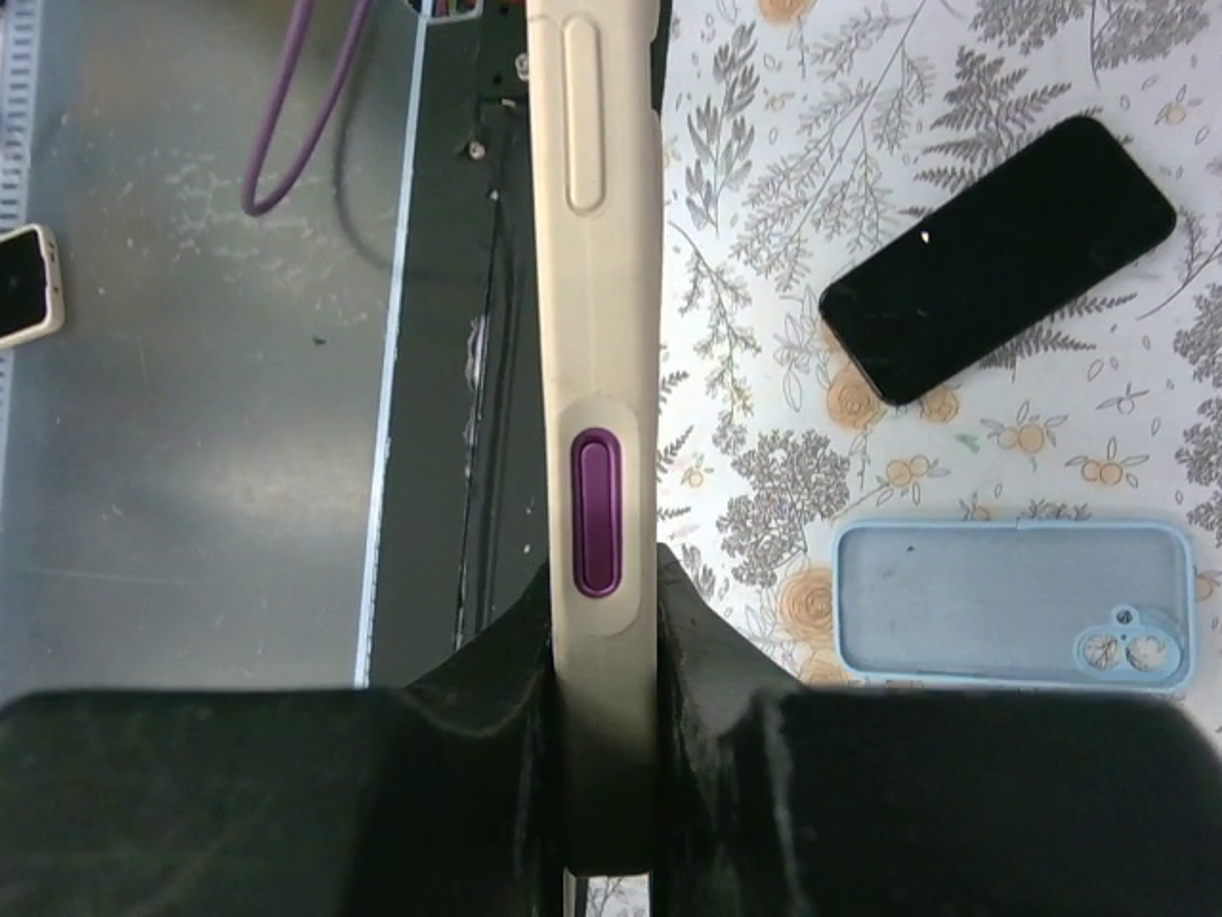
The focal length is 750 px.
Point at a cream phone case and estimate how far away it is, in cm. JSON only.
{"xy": [596, 148], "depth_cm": 7.3}
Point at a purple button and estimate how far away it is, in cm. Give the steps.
Pixel: (596, 449)
Edge pixels: (595, 428), (599, 596)
Span in pixels = √((599 − 595)² + (596 − 428)²) = 168 px
Real span ≈ 1.9 cm
Distance from the camera = focal length × real span ÷ span in pixels = 750 × 1.9 ÷ 168 = 8.5 cm
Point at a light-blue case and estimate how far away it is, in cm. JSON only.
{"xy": [1083, 606], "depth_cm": 33.9}
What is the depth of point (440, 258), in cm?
44.5
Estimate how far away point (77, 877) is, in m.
0.03
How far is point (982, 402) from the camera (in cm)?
35.6
